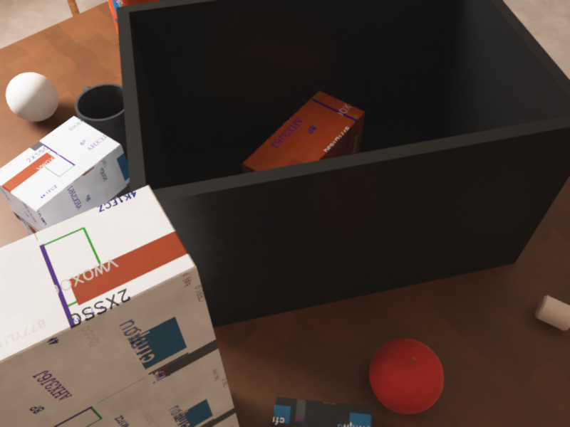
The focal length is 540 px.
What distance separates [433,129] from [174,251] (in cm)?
55.1

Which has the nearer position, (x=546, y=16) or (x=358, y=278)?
(x=358, y=278)

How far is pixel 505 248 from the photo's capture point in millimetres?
580

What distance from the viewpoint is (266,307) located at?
56.3cm

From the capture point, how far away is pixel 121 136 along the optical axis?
2.172 feet

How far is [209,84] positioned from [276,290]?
0.843 feet

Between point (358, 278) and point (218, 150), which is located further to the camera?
point (218, 150)

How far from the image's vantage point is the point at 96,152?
1.638ft

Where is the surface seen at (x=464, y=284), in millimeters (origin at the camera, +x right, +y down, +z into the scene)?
(198, 79, 600)

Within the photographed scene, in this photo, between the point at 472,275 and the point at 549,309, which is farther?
the point at 472,275

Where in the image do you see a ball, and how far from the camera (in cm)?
[32, 97], 71.5 cm

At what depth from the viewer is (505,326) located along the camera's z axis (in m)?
0.569

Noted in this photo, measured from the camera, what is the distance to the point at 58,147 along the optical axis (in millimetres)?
503

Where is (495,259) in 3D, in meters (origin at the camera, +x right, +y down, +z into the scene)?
(0.232, 0.051, 0.596)

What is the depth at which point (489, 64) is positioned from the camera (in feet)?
1.864

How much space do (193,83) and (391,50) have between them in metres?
0.240

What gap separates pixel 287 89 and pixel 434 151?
11.27 inches

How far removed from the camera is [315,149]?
1.961ft
